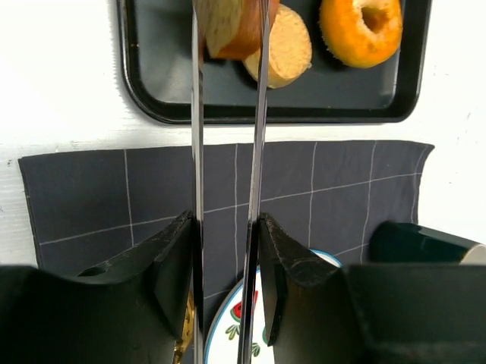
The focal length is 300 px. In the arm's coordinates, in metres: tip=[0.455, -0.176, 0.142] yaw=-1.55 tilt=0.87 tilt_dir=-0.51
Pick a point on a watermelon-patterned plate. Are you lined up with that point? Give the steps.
Watermelon-patterned plate: at (222, 344)
Going straight down, the gripper lands at: (159, 185)
Gap right in the picture: about 0.056 m
Gap up in the picture: about -0.172 m
Picture right, in the arm's axes = (cos(yaw), sin(yaw)) = (cos(-1.55), sin(-1.55)) = (0.021, -1.000)
Picture up, in the arm's axes = (-sin(yaw), cos(yaw)) = (1.000, 0.021)
Move = gap right * picture right + gap up * picture up = 0.056 * (0.021, -1.000) + (-0.172) * (1.000, 0.021) = (-0.171, -0.060) m
Goal = tip + move = (0.455, -0.176) + (-0.171, -0.060) = (0.284, -0.236) m
Length of the move = sqrt((-0.171)^2 + (-0.060)^2) = 0.181 m
Lined up (within 0.02 m)? 0.181 >= 0.02, so no
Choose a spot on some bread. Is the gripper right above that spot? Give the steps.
Bread: at (230, 23)
Going straight down, the gripper lands at: (159, 185)
Gap right in the picture: about 0.034 m
Gap up in the picture: about 0.115 m
Picture right, in the arm's axes = (cos(yaw), sin(yaw)) = (cos(-1.55), sin(-1.55)) = (0.021, -1.000)
Picture up, in the arm's axes = (-sin(yaw), cos(yaw)) = (1.000, 0.021)
Move = gap right * picture right + gap up * picture up = 0.034 * (0.021, -1.000) + 0.115 * (1.000, 0.021) = (0.116, -0.032) m
Goal = tip + move = (0.455, -0.176) + (0.116, -0.032) = (0.571, -0.208) m
Length of the move = sqrt(0.116^2 + (-0.032)^2) = 0.120 m
Lined up (within 0.02 m)? 0.120 >= 0.02, so no
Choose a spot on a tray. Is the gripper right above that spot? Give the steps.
Tray: at (332, 92)
Going straight down, the gripper lands at: (159, 185)
Gap right in the picture: about 0.192 m
Gap up in the picture: about 0.087 m
Picture right, in the arm's axes = (cos(yaw), sin(yaw)) = (cos(-1.55), sin(-1.55)) = (0.021, -1.000)
Picture up, in the arm's axes = (-sin(yaw), cos(yaw)) = (1.000, 0.021)
Move = gap right * picture right + gap up * picture up = 0.192 * (0.021, -1.000) + 0.087 * (1.000, 0.021) = (0.091, -0.190) m
Goal = tip + move = (0.455, -0.176) + (0.091, -0.190) = (0.546, -0.366) m
Length of the move = sqrt(0.091^2 + (-0.190)^2) = 0.211 m
Lined up (within 0.02 m)? 0.211 >= 0.02, so no
